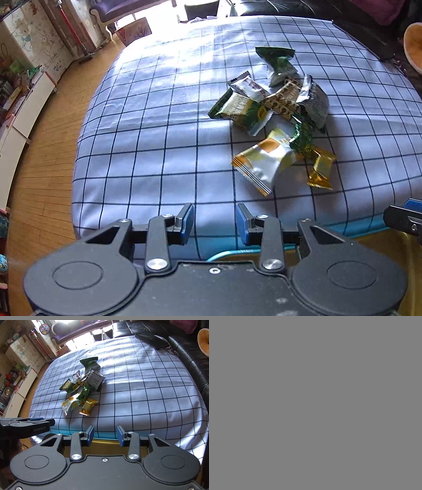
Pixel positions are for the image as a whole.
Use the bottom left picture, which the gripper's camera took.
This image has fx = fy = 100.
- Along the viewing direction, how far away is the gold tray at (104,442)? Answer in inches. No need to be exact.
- 8 in
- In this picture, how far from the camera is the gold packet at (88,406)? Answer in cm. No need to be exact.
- 24 cm
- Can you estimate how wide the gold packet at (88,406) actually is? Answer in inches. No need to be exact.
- 1 in
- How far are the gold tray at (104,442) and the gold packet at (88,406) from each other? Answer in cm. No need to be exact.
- 9 cm
